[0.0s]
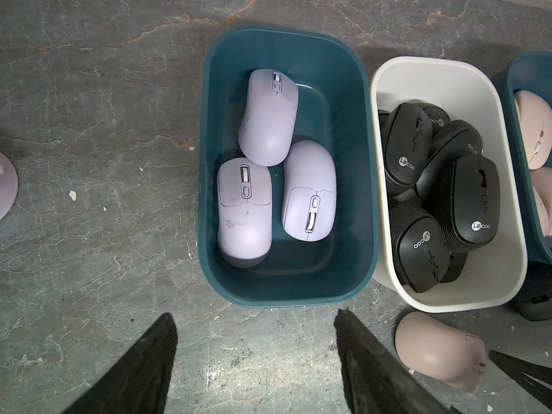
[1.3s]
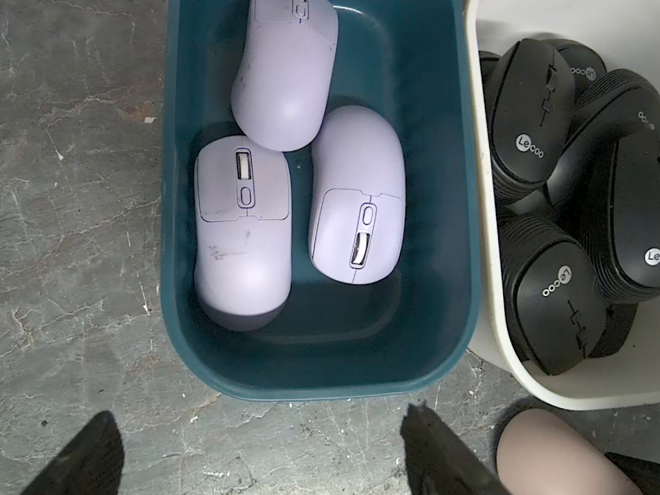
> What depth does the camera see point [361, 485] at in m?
0.279 meters
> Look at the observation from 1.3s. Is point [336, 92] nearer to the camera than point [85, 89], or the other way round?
point [85, 89]
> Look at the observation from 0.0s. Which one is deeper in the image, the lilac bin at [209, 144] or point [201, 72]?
point [201, 72]
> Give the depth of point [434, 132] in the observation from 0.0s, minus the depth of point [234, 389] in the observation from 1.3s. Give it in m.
0.100 meters
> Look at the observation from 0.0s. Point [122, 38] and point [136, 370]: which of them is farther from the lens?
point [122, 38]
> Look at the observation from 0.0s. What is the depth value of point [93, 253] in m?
0.226 meters
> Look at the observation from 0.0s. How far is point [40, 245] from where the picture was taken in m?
0.215 meters
